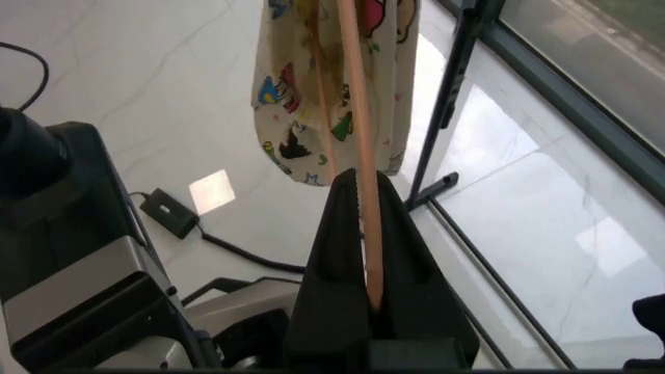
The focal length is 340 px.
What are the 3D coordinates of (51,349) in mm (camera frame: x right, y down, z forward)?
(-274, 160, 324)

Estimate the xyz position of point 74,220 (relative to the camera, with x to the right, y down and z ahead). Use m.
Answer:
(-0.290, 0.039, 0.376)

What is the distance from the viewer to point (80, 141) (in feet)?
1.387

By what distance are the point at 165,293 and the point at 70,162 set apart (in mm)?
205

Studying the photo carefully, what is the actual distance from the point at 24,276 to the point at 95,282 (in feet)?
0.260

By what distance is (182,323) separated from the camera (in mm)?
354

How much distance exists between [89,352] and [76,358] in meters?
0.013

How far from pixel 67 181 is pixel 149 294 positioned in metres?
0.176

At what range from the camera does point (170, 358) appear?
12.51 inches

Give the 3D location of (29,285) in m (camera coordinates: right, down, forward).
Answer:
(-0.315, 0.103, 0.346)

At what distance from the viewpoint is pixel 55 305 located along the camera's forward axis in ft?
1.093

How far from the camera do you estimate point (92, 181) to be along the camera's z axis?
398mm

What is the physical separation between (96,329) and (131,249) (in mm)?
83

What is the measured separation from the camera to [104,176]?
40.5cm

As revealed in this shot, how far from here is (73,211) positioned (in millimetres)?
380

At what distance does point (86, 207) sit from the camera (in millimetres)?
383

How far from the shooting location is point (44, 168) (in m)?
0.377
